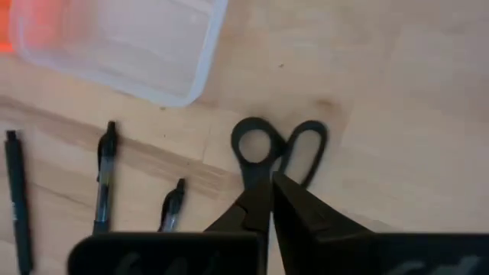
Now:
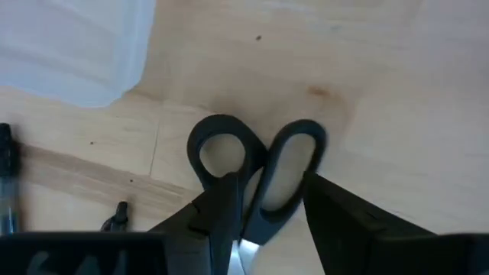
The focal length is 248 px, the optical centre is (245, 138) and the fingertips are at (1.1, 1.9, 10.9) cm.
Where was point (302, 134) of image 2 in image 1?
[310, 130]
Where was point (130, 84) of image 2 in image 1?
[196, 94]
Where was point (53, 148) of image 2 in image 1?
[139, 139]
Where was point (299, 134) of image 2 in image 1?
[308, 131]
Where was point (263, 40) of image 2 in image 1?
[285, 66]
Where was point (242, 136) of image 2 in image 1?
[269, 131]
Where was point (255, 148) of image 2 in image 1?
[278, 139]
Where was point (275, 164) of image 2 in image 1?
[291, 154]
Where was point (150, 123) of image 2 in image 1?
[205, 123]
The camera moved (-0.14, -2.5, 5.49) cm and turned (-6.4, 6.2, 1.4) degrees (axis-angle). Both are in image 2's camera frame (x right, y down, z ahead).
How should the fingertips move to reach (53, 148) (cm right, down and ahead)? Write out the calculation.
Match in image 1: (139, 139)
Lens distortion: small
Without the rotation = (139, 139) rotated by (6.4, -6.2, -1.4) degrees = (105, 114)
Shift in x = 105 − 53 = 52 px
Pixels from centre = 105 − 245 = -140 px
Depth = (focal length × move right − pixels from centre × move ahead) ÷ shift = (248 × (-0.14) − (-140) × 5.49) ÷ 52 = (-34.72 − (-768.6)) ÷ 52 = 733.88 ÷ 52 = 14.1 cm
Right of the camera ≈ -11.1 cm
Down from the camera ≈ 0.6 cm
Offset = (right, down, depth) − fingertips = (-11.1, 0.6, 14.1) − (1.1, 1.9, 10.9) = (-12.2, -1.3, 3.2) cm
Would closing now pinch that exact spot? no
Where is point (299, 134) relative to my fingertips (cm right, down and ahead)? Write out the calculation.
Match in image 1: (308, 131)
Lens distortion: small
Without the rotation = (308, 131) rotated by (6.4, -6.2, -1.4) degrees = (280, 102)
Shift in y = 102 − 134 = -32 px
Pixels from centre = 102 − 138 = -36 px
Depth = (focal length × move down − pixels from centre × move ahead) ÷ shift = (248 × (-2.5) − (-36) × 5.49) ÷ (-32) = (-620 − (-197.64)) ÷ (-32) = -422.36 ÷ (-32) = 13.2 cm
Right of the camera = (x − centre x) × depth ÷ focal length = (299 − 245) × 13.2 ÷ 248 = 2.9 cm
Down from the camera = (y − centre y) × depth ÷ focal length = (134 − 138) × 13.2 ÷ 248 = -0.2 cm
Offset = (right, down, depth) − fingertips = (2.9, -0.2, 13.2) − (1.1, 1.9, 10.9) = (1.8, -2.1, 2.3) cm
Would closing now pinch that exact spot? no
